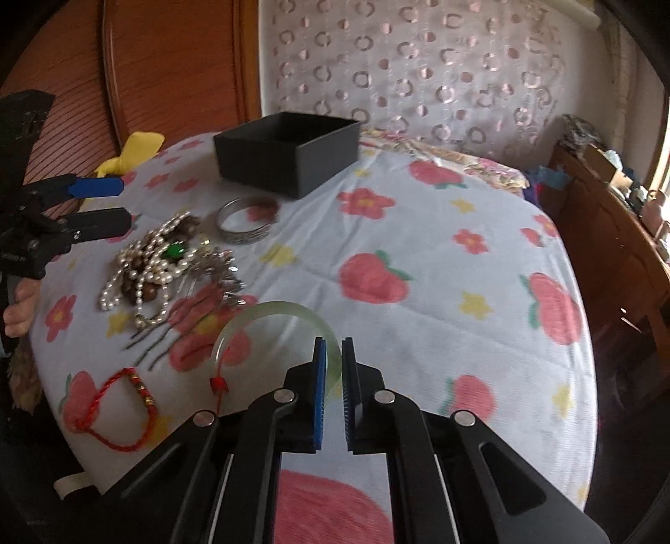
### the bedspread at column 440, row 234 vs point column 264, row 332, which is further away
Comparing the bedspread at column 440, row 234 with point column 264, row 332, the object at greater depth is the bedspread at column 440, row 234.

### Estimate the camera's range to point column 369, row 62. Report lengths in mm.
From where the picture was taken, point column 369, row 62 is about 1409 mm away.

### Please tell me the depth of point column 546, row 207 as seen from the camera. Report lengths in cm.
Point column 546, row 207 lies at roughly 122.8 cm from the camera.

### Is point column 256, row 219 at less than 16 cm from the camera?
No.

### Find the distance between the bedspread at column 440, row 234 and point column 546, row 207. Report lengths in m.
The bedspread at column 440, row 234 and point column 546, row 207 sit about 1.727 m from each other.

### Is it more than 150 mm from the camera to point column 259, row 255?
Yes.

